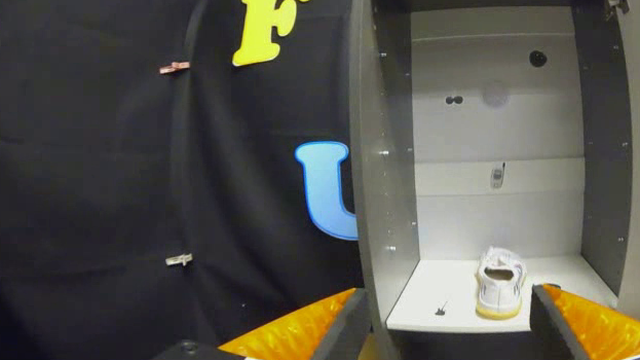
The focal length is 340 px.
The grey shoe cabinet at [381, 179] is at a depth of 0.47 m.
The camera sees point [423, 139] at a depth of 0.65 m.
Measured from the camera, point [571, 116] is 0.50 m away.
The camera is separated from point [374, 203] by 0.44 m.
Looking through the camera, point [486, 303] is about 0.40 m away.
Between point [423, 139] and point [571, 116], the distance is 0.31 m.
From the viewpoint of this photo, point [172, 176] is 1.01 m away.
